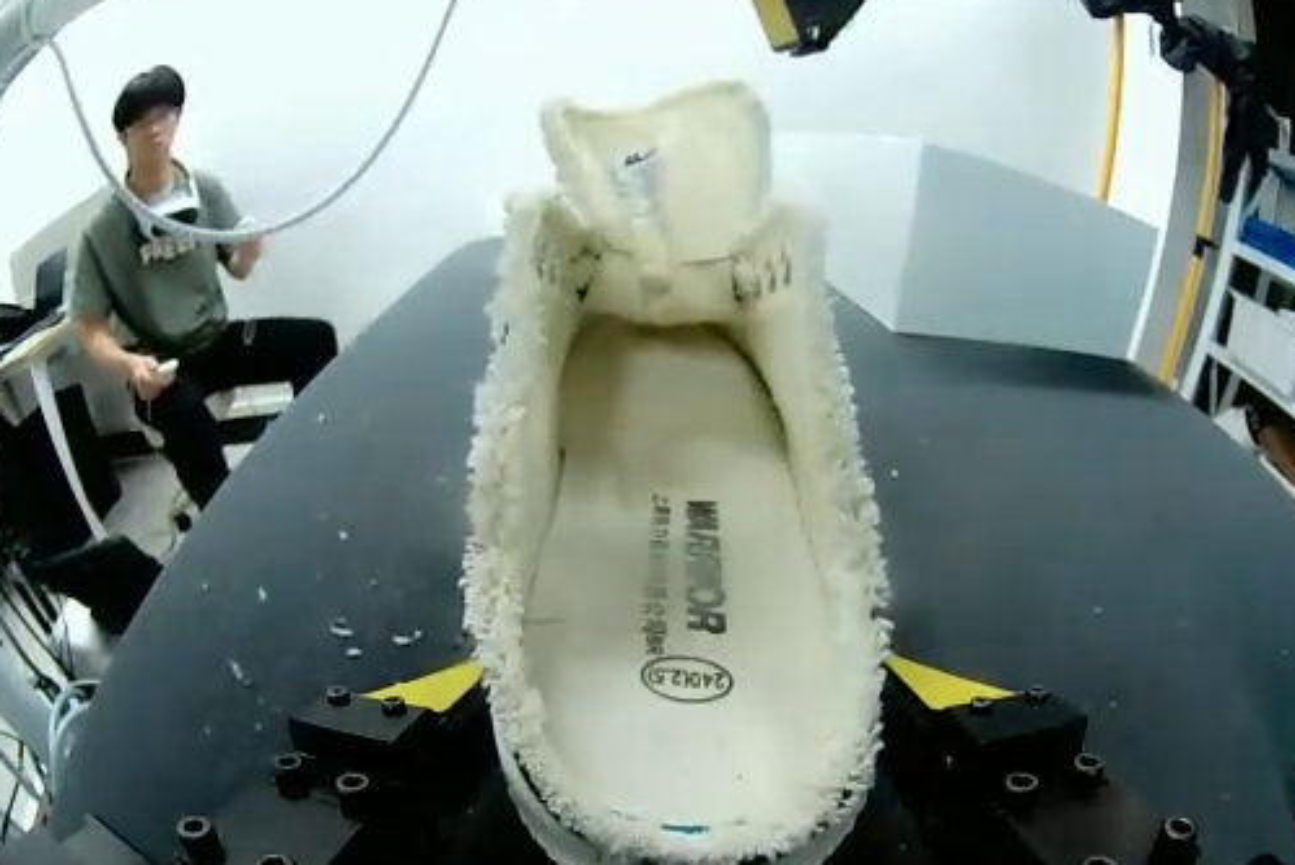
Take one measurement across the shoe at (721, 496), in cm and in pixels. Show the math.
Real span ≈ 7.1 cm
Opposite edges: (473, 529), (867, 477)
Span in pixels = √((867 - 473)² + (529 - 477)²) = 397 px
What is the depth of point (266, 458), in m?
0.20
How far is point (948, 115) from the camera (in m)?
1.23
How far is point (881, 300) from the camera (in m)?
0.38
